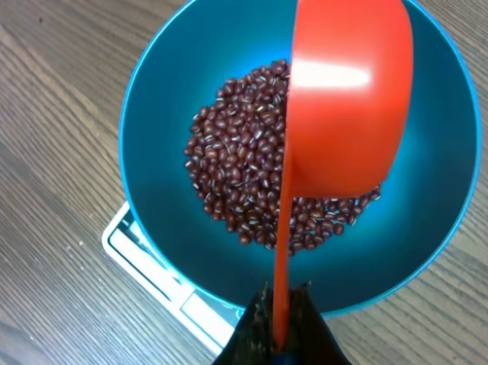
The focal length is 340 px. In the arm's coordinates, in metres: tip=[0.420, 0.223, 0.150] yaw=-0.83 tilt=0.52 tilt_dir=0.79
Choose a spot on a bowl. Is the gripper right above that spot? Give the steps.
Bowl: at (222, 36)
Spot straight below the gripper: (295, 259)
Offset right in the image ≈ -0.040 m
Offset up in the image ≈ 0.124 m
Image right, in the arm's axes = (cos(yaw), sin(yaw)) = (cos(-0.83), sin(-0.83)) = (0.675, -0.738)
Image up, in the arm's axes = (-sin(yaw), cos(yaw)) = (0.738, 0.675)
Move = offset right · image right + offset up · image up = -0.040 · (0.675, -0.738) + 0.124 · (0.738, 0.675) = (0.065, 0.113) m
Target = tip + move = (0.420, 0.223) + (0.065, 0.113) = (0.485, 0.336) m
Length of the move = √(0.065² + 0.113²) = 0.130 m
Lined up (within 0.02 m)? 0.130 ≥ 0.02, so no
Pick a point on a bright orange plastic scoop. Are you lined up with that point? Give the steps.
Bright orange plastic scoop: at (352, 42)
Spot straight below the gripper: (295, 259)
Offset right in the image ≈ 0.018 m
Offset up in the image ≈ 0.073 m
Image right, in the arm's axes = (cos(yaw), sin(yaw)) = (cos(-0.83), sin(-0.83)) = (0.675, -0.738)
Image up, in the arm's axes = (-sin(yaw), cos(yaw)) = (0.738, 0.675)
Move = offset right · image right + offset up · image up = 0.018 · (0.675, -0.738) + 0.073 · (0.738, 0.675) = (0.066, 0.036) m
Target = tip + move = (0.420, 0.223) + (0.066, 0.036) = (0.486, 0.259) m
Length of the move = √(0.066² + 0.036²) = 0.075 m
Lined up (within 0.02 m)? 0.075 ≥ 0.02, so no
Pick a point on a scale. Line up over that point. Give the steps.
Scale: at (206, 317)
Spot straight below the gripper: (295, 259)
Offset right in the image ≈ -0.062 m
Offset up in the image ≈ -0.045 m
Image right, in the arm's axes = (cos(yaw), sin(yaw)) = (cos(-0.83), sin(-0.83)) = (0.675, -0.738)
Image up, in the arm's axes = (-sin(yaw), cos(yaw)) = (0.738, 0.675)
Move = offset right · image right + offset up · image up = -0.062 · (0.675, -0.738) + (-0.045) · (0.738, 0.675) = (-0.075, 0.015) m
Target = tip + move = (0.420, 0.223) + (-0.075, 0.015) = (0.345, 0.238) m
Length of the move = √((-0.075)² + 0.015²) = 0.076 m
Lined up before the move (within 0.02 m)? 0.076 ≥ 0.02, so no
